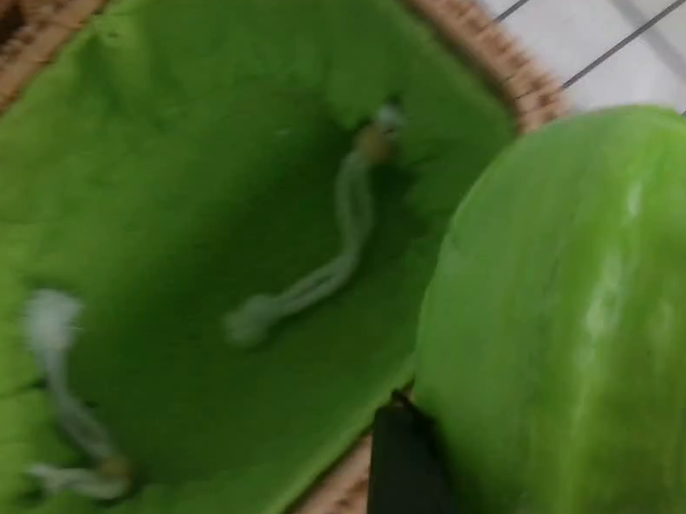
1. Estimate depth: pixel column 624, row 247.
Close to 89 millimeters.
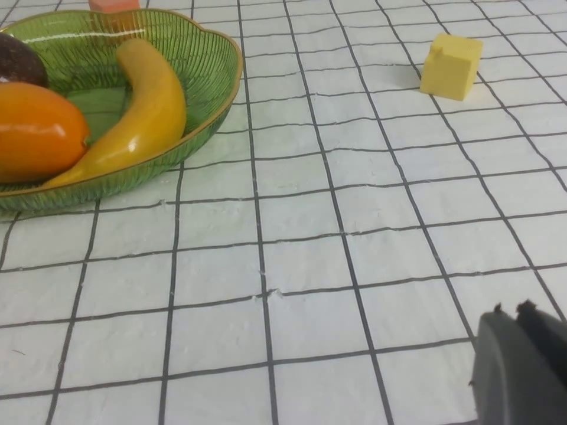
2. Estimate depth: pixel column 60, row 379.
Close to 253 millimeters.
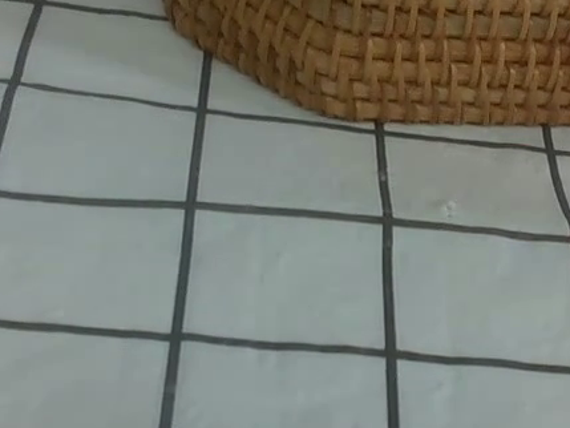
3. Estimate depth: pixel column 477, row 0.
Close to 314 millimeters.
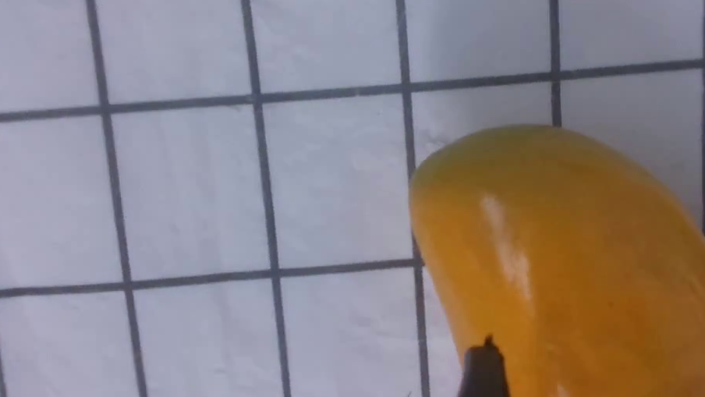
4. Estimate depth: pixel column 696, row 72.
Close to 191 millimeters.
